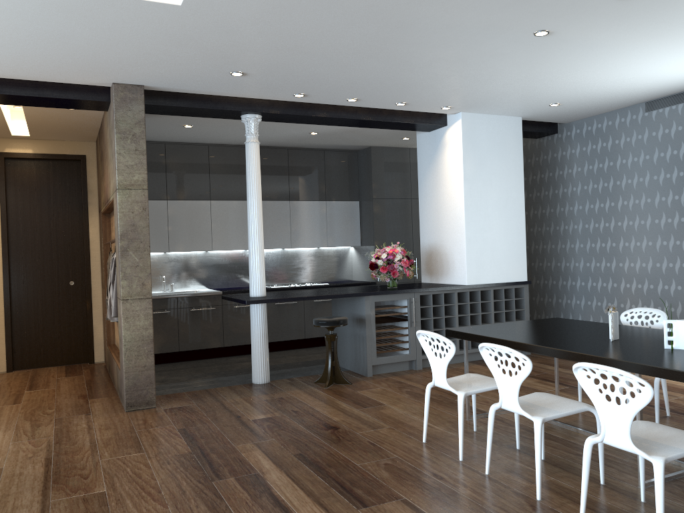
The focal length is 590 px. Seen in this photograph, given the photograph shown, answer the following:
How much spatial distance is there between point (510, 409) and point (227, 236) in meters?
5.86

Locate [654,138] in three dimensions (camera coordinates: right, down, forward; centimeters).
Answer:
(357, -135, 677)

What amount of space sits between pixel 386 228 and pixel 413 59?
4.33 m

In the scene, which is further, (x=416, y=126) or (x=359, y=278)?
(x=359, y=278)

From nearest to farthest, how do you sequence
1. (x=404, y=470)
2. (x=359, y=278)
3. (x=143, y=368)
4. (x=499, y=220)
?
1. (x=404, y=470)
2. (x=143, y=368)
3. (x=499, y=220)
4. (x=359, y=278)

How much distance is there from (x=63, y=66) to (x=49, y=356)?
14.5 ft

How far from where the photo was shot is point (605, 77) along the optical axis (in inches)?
227

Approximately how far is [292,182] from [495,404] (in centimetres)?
599

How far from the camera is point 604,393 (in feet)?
9.18

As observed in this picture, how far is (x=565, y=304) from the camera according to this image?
8.05m

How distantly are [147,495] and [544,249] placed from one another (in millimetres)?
6495

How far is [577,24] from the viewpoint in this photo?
4348mm

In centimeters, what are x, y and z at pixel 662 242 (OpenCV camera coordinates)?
(364, -16, 673)

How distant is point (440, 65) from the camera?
522 cm

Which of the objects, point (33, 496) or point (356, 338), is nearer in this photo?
point (33, 496)

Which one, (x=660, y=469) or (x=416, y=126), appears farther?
(x=416, y=126)

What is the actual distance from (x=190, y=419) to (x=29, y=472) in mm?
1391

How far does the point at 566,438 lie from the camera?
4228mm

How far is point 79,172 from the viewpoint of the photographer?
801 centimetres

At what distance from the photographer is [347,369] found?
6.97 meters

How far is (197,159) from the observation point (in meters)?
8.36

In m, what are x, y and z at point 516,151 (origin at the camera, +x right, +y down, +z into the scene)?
(2.17, -1.30, 7.39)

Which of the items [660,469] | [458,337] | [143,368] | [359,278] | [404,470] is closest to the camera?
[660,469]
